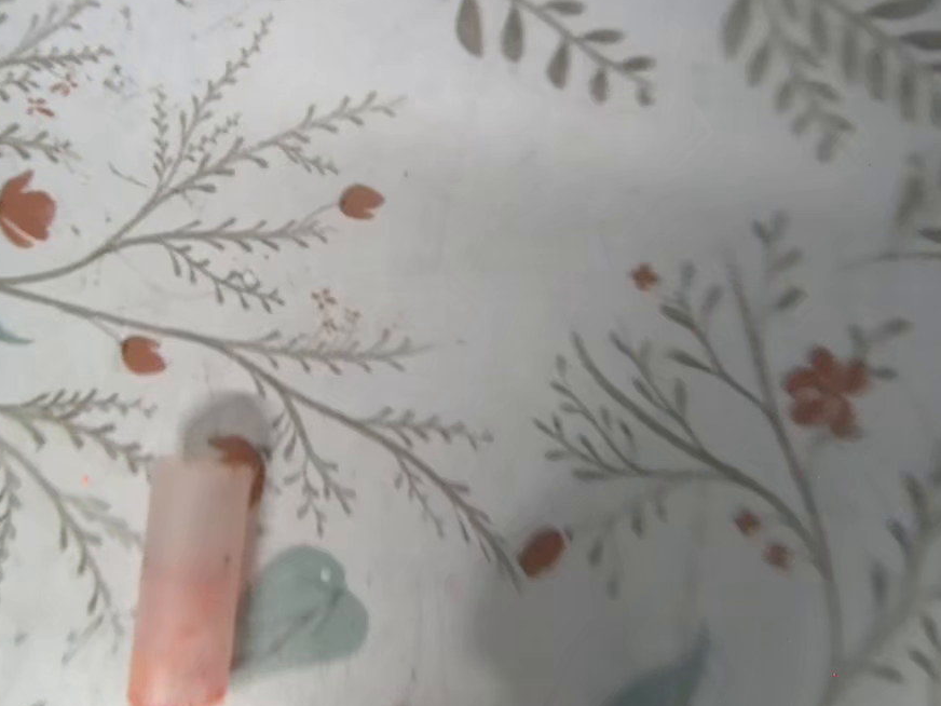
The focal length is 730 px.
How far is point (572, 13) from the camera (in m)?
0.12
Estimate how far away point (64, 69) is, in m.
0.12
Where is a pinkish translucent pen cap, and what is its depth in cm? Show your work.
Location: (193, 569)
Edges: (140, 583), (240, 594)
Size in the image = sqrt((240 - 140)**2 + (594 - 583)**2) = 101 px
True size ~ 1.5 cm
Depth = focal length * true size / size in the image = 730 * 1.5 / 101 = 10.8 cm
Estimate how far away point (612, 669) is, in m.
0.12
